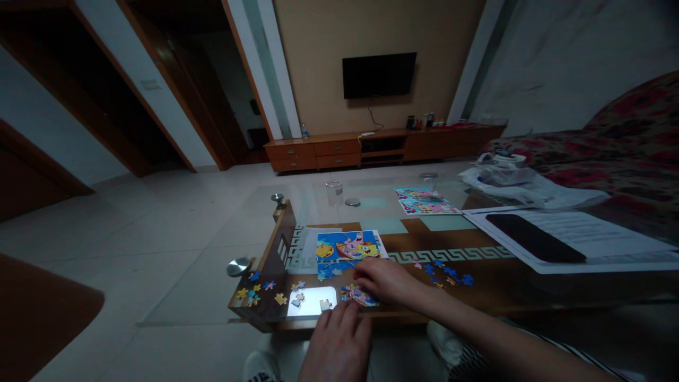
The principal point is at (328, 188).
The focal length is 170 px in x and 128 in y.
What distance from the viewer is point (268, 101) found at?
1.670m

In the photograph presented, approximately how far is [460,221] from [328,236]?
14.92 inches

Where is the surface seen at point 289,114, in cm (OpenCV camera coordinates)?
(-41.0, -103.9, 175.7)

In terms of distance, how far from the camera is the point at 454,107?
71.29 inches

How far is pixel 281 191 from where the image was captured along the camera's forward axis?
5.121ft

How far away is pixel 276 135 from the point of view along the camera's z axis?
1887mm

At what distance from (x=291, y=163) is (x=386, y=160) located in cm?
102.9

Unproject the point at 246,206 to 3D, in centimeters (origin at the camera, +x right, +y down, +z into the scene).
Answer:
(-62.2, 17.9, 125.1)

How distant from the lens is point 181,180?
192.0 centimetres

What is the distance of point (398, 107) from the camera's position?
5.864 ft

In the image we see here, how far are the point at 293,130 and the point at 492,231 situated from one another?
76.72 inches

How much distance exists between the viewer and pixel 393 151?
5.641 ft

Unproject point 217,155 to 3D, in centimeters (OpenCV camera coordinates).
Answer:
(-139.5, -55.1, 208.8)

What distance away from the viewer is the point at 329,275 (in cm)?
34.4

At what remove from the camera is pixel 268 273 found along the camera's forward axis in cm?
66.1
